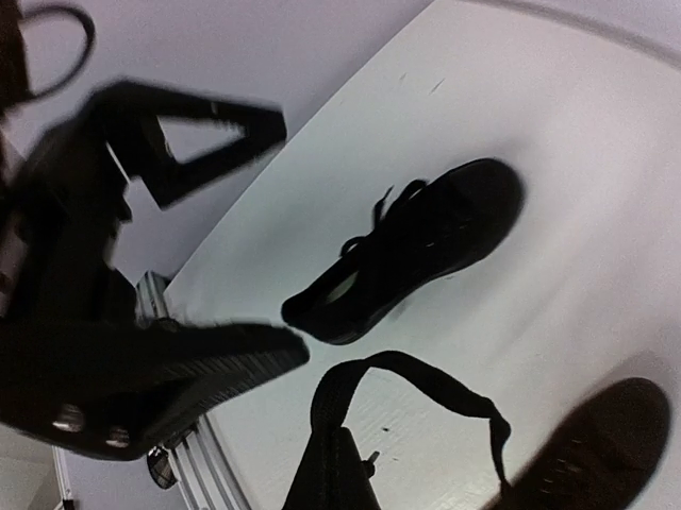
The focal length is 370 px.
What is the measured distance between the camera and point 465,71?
41.4cm

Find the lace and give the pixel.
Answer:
[426,374]

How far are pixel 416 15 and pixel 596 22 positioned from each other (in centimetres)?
31.8

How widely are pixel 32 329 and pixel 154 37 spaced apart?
459 millimetres

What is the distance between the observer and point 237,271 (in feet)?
1.619

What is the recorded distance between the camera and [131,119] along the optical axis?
0.431ft

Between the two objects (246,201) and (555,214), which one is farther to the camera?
(246,201)

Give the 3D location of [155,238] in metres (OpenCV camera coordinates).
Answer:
(-0.289, -0.028, 0.552)

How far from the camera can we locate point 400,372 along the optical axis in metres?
0.320

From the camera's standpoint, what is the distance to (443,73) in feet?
1.419

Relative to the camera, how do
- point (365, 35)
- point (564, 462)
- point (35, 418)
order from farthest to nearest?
point (365, 35), point (564, 462), point (35, 418)

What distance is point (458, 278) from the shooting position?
12.79 inches

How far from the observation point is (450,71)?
0.428 m

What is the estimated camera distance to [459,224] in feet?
0.980

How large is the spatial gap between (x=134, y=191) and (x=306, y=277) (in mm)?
295

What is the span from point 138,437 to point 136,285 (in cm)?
57.2

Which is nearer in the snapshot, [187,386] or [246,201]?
[187,386]

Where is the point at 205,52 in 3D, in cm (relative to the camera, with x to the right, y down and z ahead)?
(-17.1, -27.4, 42.2)
